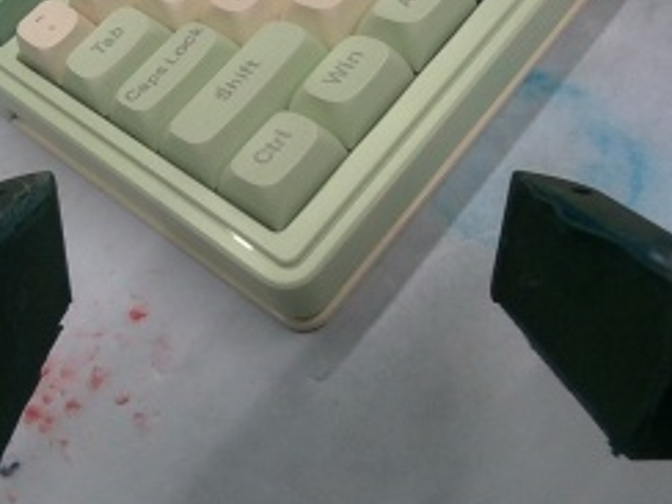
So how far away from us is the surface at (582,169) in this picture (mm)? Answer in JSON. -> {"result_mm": 139}
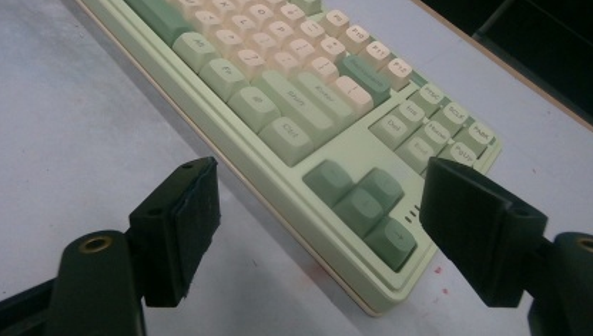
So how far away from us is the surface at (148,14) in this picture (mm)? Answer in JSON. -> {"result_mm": 168}
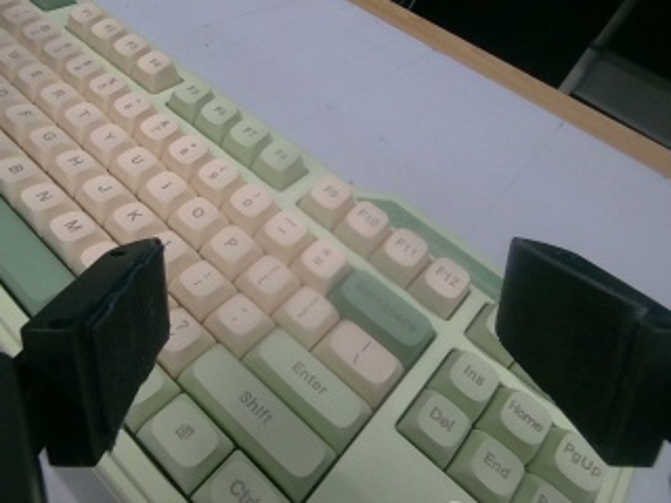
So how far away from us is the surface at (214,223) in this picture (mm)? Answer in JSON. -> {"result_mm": 170}
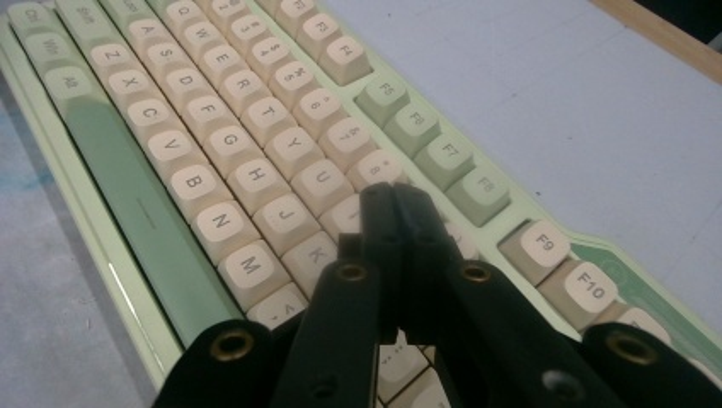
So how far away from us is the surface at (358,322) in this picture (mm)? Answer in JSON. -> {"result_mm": 61}
